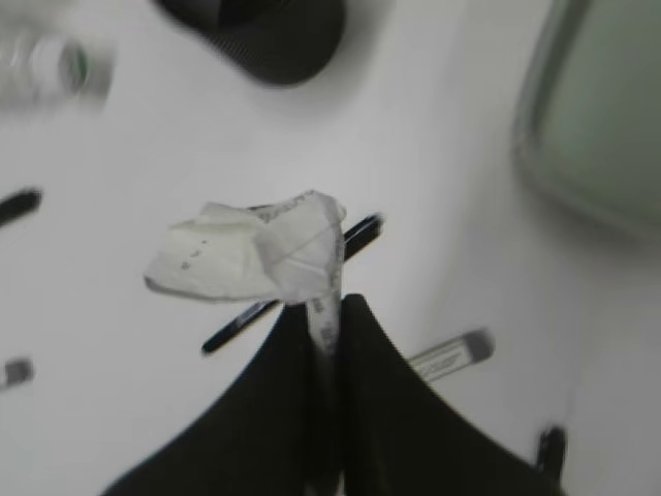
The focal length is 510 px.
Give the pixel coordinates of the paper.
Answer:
(253, 249)

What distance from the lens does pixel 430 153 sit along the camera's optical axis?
301mm

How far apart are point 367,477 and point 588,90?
10.91 inches

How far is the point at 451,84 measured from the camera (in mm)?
295

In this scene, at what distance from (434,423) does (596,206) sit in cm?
25.7

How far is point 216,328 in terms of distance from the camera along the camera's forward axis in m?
0.33

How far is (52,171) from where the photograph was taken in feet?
1.13

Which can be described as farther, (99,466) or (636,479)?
(99,466)

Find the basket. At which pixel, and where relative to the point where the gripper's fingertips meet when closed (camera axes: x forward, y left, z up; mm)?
(599, 125), offset (160, -148, 82)

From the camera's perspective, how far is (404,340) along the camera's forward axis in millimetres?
311

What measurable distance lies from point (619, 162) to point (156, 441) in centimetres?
33.5

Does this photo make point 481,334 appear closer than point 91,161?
Yes

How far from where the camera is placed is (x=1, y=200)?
35.2 cm

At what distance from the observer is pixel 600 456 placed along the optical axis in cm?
29.6

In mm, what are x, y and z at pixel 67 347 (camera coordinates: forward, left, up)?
(351, 182, -82)

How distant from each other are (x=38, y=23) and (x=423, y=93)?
0.26 meters

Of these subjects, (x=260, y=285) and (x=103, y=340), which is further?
(x=103, y=340)

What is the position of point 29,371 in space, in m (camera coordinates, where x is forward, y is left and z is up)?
(0.357, 0.212, -0.100)

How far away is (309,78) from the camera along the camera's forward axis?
1.013ft
